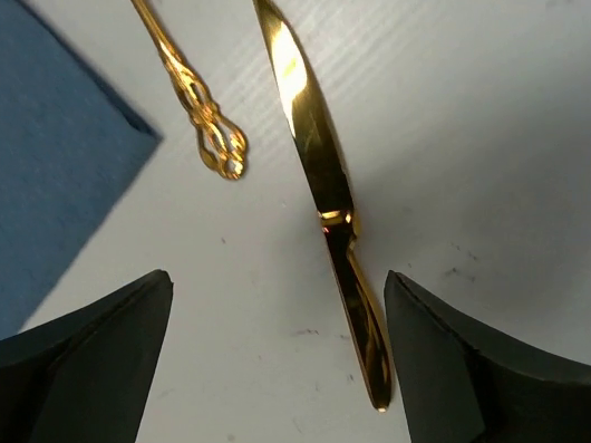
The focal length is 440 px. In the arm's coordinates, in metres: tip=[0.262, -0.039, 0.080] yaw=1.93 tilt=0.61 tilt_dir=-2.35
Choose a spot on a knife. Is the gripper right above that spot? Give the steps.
Knife: at (318, 140)
Going straight down, the gripper lands at: (322, 224)
Gap right in the picture ≈ -0.003 m
Gap up in the picture ≈ 0.040 m
Picture right, in the arm's axes = (cos(yaw), sin(yaw)) = (cos(1.93), sin(1.93)) = (-0.352, 0.936)
Picture up, in the arm's axes = (-sin(yaw), cos(yaw)) = (-0.936, -0.352)
Move = gap right × picture right + gap up × picture up = -0.003 × (-0.352, 0.936) + 0.040 × (-0.936, -0.352) = (-0.036, -0.017) m
Target = tip + move = (0.262, -0.039) + (-0.036, -0.017) = (0.226, -0.056) m
Length of the move = √((-0.036)² + (-0.017)²) = 0.040 m
Lined up (within 0.02 m)? 0.040 ≥ 0.02, so no
